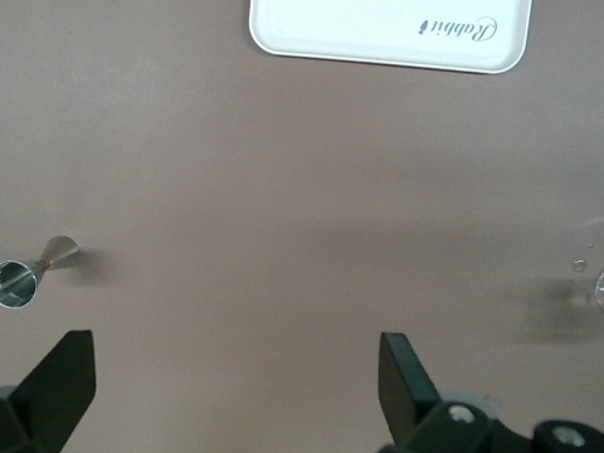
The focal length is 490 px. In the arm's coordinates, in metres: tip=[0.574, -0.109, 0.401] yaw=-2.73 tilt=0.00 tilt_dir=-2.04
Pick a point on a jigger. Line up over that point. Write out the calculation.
Jigger: at (15, 279)
Where the gripper would land: (258, 201)
Error right in the picture ≈ -0.238 m
Error up in the picture ≈ -0.060 m
Picture right, in the arm's axes = (cos(yaw), sin(yaw)) = (cos(-2.73), sin(-2.73)) = (-0.916, -0.400)
Picture up, in the arm's axes = (-sin(yaw), cos(yaw)) = (0.400, -0.916)
Move = error right × picture right + error up × picture up = -0.238 × (-0.916, -0.400) + (-0.060) × (0.400, -0.916) = (0.194, 0.150) m
New position = tip + move = (0.574, -0.109) + (0.194, 0.150) = (0.768, 0.041) m
Distance to move = √(0.194² + 0.150²) = 0.245 m
Lined up already (within 0.02 m)? 0.245 ≥ 0.02, so no
